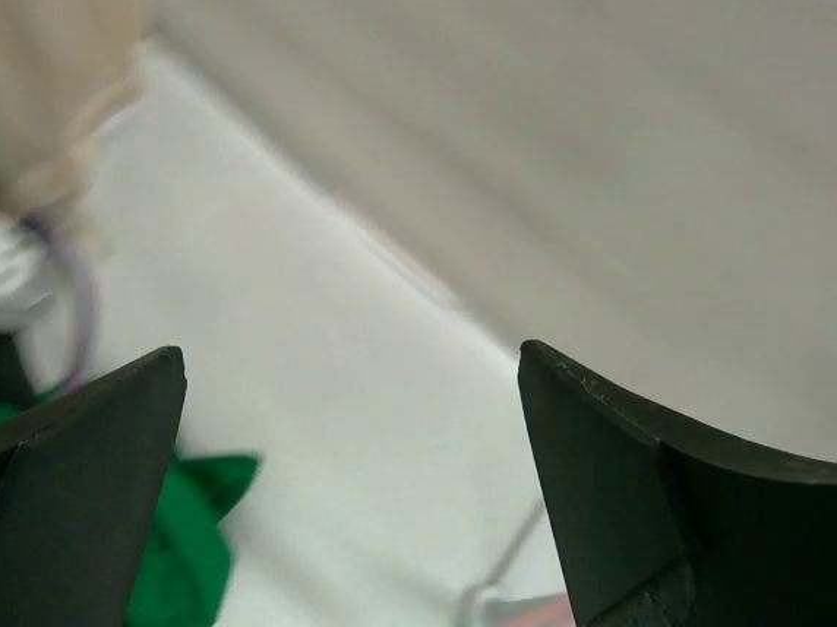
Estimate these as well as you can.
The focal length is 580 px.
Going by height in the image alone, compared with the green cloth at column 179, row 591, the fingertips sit higher.
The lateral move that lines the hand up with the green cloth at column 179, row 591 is 15.3 cm left.
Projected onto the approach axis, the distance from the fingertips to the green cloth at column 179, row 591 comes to 2.7 cm.
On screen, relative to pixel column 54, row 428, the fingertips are higher.
